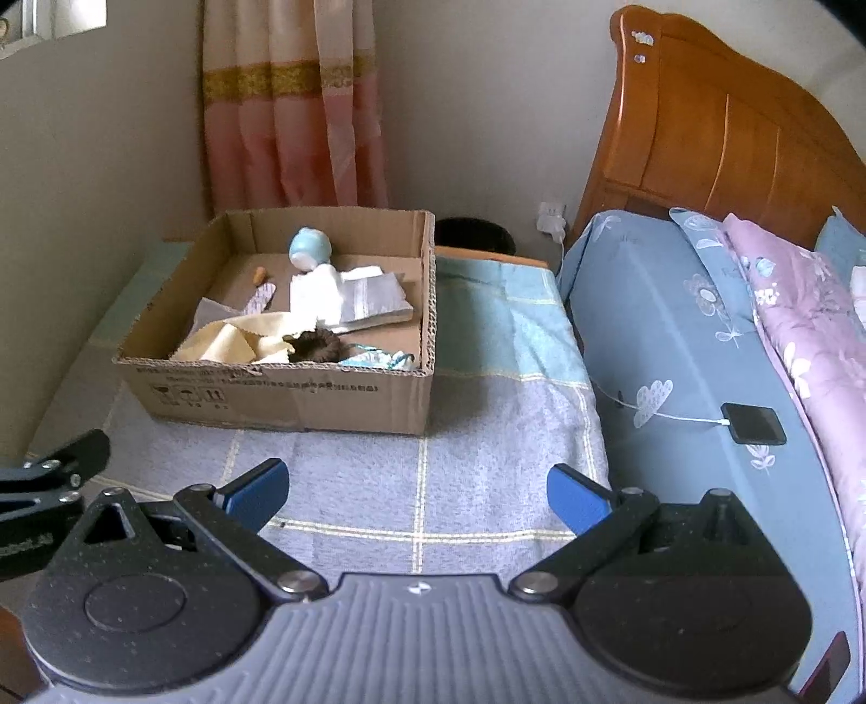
At what distance from the camera does the cardboard box located at (287, 397) appear? No need to be exact. Reply in plain English. Answer: It's about 28 cm away.
Which is at less depth: the cloth located at (293, 128) or the light blue plush toy located at (311, 245)? Reply in plain English. Answer: The light blue plush toy, it seems.
9 cm wide hole, the light blue plush toy located at (311, 245) pass or not Answer: yes
